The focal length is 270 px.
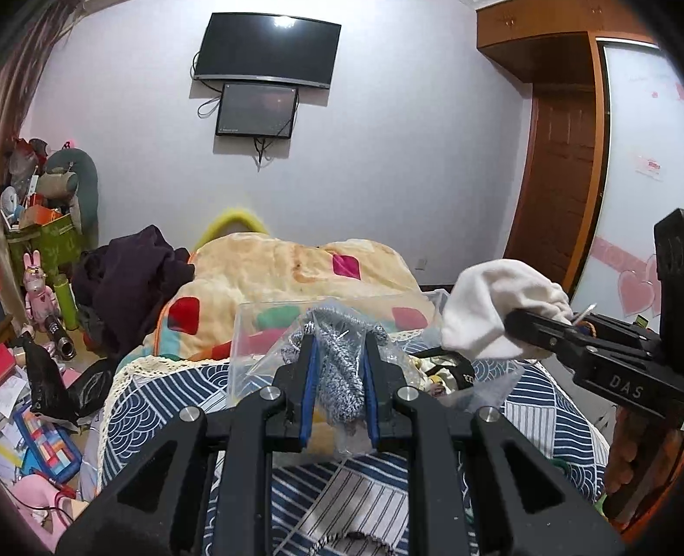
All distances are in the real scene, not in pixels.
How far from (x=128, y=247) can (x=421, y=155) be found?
1.64m

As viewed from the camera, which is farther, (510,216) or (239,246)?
(510,216)

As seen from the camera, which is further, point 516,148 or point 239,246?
point 516,148

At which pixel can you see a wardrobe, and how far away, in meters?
[557, 168], 1.440 meters

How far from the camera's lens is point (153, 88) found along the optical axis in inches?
34.50

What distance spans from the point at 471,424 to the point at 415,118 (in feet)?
5.83

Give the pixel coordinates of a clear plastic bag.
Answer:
(340, 364)

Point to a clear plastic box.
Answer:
(253, 316)

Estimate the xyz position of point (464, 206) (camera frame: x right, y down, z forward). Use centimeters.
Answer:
(94.1, -54.3, 184.0)

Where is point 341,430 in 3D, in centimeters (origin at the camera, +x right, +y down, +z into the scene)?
(0.0, 6.2, 9.6)

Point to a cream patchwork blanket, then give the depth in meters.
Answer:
[297,264], 0.723 meters

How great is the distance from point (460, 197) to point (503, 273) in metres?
1.91

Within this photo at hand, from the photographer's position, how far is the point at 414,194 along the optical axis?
1.66 m

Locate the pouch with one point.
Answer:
(492, 307)

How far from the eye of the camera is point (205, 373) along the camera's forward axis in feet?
0.88

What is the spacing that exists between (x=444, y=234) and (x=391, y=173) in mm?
655

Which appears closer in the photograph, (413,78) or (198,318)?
(198,318)

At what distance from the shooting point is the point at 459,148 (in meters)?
1.61

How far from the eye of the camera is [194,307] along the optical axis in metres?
0.52

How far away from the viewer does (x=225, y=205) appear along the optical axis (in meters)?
1.33

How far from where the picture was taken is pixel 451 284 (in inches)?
84.29

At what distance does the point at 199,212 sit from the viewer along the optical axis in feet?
4.24
